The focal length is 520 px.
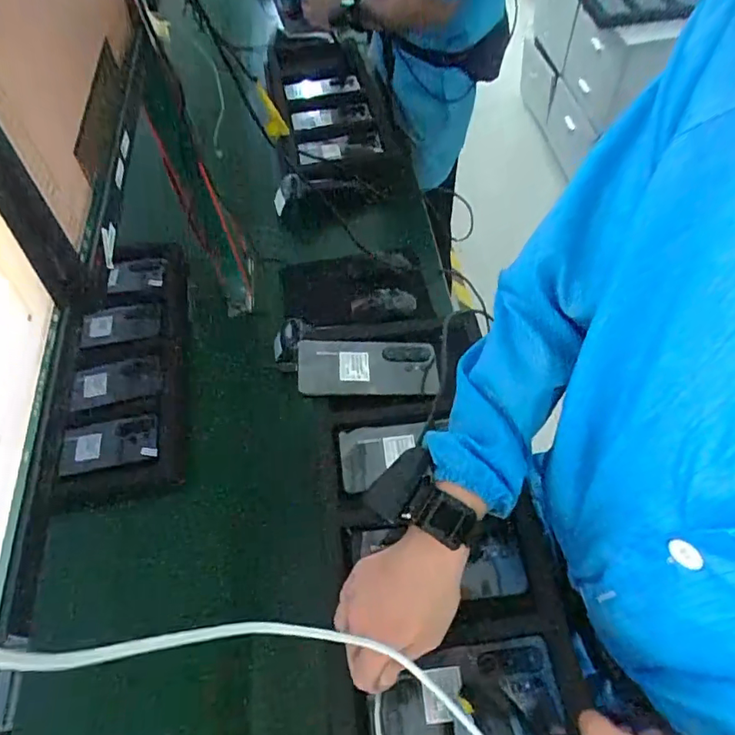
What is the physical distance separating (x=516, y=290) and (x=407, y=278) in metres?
0.649

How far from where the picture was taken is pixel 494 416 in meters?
0.420

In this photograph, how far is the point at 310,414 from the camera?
599 millimetres

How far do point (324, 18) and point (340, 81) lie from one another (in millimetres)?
118

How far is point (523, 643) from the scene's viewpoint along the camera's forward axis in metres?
0.481

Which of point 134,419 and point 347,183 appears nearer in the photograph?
point 134,419

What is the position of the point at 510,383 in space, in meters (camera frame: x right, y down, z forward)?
(0.114, 0.013, 0.417)

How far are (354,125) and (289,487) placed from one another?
2.440ft

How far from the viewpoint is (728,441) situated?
27.1 centimetres

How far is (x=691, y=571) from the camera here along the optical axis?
312 mm

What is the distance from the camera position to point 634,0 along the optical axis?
1112mm

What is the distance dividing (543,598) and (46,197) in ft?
1.717

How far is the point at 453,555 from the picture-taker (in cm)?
41.3

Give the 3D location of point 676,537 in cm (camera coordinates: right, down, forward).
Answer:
(18.8, 10.3, 31.6)

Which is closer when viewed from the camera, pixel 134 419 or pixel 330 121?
pixel 134 419

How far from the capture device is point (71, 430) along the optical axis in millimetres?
795

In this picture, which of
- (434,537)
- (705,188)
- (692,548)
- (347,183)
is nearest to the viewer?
(705,188)

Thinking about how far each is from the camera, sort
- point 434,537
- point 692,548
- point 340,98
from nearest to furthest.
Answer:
point 692,548, point 434,537, point 340,98

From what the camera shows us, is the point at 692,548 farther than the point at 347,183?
No

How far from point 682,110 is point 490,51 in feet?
2.738

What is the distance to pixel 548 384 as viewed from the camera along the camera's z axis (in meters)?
0.400

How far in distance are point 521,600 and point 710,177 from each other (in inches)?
15.74

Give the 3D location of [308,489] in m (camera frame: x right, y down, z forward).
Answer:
(-0.064, 0.133, 0.569)
